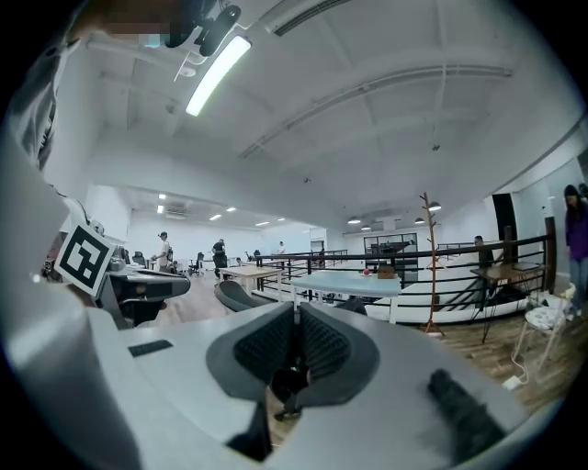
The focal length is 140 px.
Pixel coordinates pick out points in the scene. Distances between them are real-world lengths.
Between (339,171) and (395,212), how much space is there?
4.656m

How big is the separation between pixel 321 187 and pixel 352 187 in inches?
53.01

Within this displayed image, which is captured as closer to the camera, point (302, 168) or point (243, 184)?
point (243, 184)

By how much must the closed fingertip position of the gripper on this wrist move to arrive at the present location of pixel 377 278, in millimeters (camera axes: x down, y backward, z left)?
(493, -1436, -1008)

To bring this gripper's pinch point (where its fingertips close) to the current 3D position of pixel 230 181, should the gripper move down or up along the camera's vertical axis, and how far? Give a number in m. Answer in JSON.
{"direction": "up", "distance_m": 1.336}

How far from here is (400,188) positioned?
5.164 m

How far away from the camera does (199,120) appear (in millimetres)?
1913

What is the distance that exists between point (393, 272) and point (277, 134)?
315.0 cm

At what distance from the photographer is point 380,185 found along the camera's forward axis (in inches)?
204.30

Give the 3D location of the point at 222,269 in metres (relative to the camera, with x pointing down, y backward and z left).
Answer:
(0.762, -2.788, 1.608)

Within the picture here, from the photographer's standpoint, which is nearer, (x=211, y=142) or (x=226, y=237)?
(x=211, y=142)

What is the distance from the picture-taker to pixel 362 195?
20.279 feet

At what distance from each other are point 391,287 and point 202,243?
798.9 centimetres

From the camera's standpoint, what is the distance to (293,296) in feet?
5.499

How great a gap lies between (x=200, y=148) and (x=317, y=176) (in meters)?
3.787

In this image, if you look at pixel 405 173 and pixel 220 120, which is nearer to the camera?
pixel 220 120

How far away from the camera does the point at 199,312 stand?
221.5cm

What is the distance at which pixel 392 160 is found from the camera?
3.591 metres

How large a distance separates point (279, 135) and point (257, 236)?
5.697m

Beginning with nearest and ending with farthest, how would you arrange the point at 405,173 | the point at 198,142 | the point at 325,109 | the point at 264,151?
the point at 325,109, the point at 198,142, the point at 264,151, the point at 405,173

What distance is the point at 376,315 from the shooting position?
1849mm

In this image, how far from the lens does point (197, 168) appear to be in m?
2.404

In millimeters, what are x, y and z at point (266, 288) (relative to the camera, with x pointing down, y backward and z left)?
(1466, -3579, 797)

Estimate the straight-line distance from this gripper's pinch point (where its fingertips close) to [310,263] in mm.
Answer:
2583

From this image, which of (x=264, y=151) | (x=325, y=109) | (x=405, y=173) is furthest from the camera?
(x=405, y=173)

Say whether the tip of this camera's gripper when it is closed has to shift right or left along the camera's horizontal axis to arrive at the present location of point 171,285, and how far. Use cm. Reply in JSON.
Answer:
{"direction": "left", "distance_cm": 18.9}

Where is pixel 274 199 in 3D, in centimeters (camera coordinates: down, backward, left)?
(-107.6, -416.7, 67.9)
